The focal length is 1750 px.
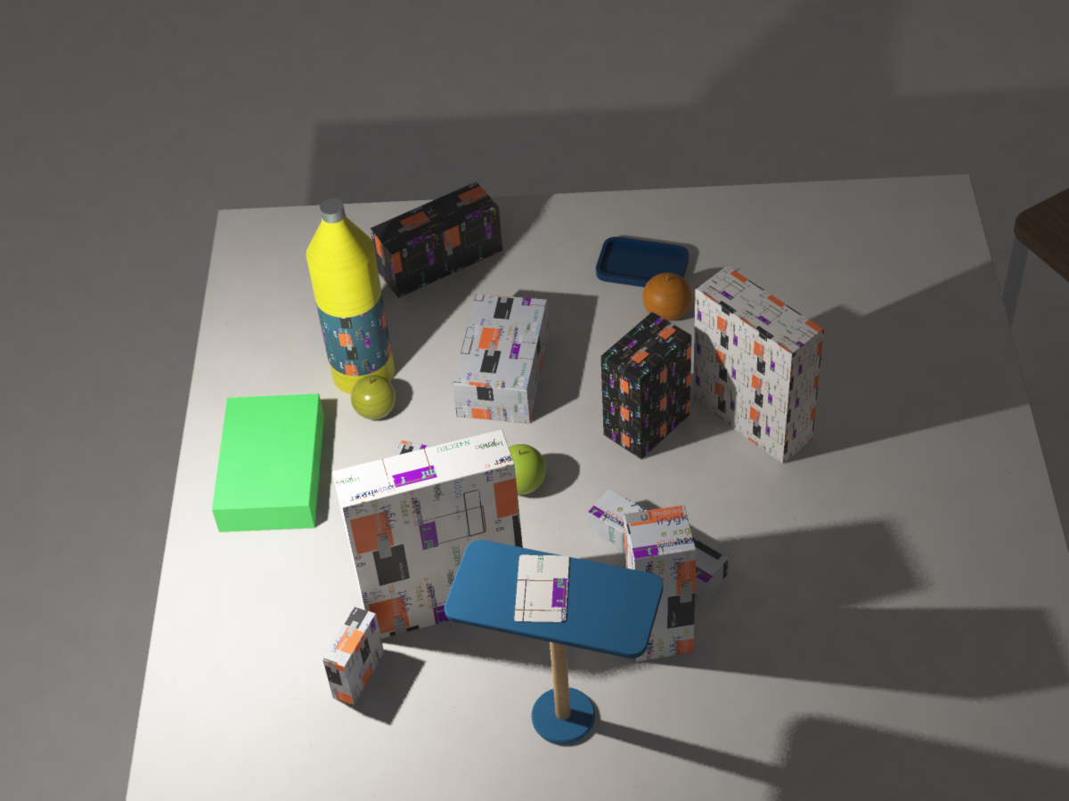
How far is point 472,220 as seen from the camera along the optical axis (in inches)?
98.32

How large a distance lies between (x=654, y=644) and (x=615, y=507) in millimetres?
203

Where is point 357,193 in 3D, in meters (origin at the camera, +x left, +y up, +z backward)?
(0.391, 0.458, -3.863)

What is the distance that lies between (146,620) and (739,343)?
1420 millimetres

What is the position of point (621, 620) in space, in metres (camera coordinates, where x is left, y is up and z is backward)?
(-0.091, -0.232, -1.838)

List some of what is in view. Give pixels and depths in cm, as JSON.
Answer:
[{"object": "box", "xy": [755, 363], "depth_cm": 219.6}]

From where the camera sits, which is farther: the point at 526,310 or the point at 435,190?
the point at 435,190

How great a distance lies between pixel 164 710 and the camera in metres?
2.086

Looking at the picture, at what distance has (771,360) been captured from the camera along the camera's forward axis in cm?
216.6

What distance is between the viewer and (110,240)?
3.805 meters

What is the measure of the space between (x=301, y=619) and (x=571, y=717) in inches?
14.42

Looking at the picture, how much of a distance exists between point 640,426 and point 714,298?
194 mm

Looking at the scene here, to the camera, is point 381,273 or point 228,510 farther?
point 381,273

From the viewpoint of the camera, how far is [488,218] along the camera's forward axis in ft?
8.244

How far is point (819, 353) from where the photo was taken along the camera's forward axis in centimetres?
217.7

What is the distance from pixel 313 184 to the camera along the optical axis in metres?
3.891

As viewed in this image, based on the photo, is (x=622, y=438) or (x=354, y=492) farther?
(x=622, y=438)

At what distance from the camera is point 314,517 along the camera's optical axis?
225.4 centimetres
